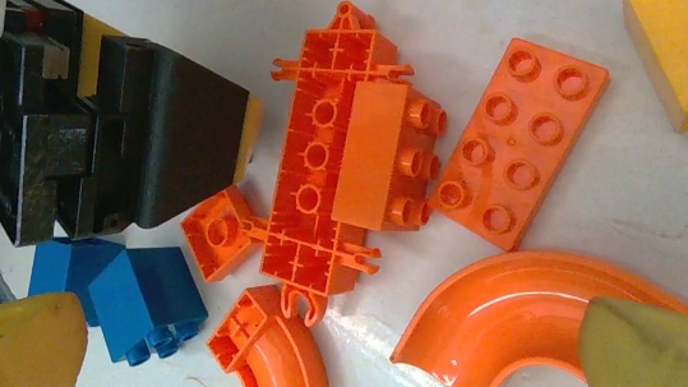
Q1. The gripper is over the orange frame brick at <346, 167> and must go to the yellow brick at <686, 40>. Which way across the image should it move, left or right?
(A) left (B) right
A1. (B) right

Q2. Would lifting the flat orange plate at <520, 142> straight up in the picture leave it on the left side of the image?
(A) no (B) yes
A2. (A) no

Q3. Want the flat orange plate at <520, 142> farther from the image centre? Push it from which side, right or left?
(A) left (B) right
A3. (A) left

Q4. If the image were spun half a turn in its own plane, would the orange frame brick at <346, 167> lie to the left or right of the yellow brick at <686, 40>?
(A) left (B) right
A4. (B) right

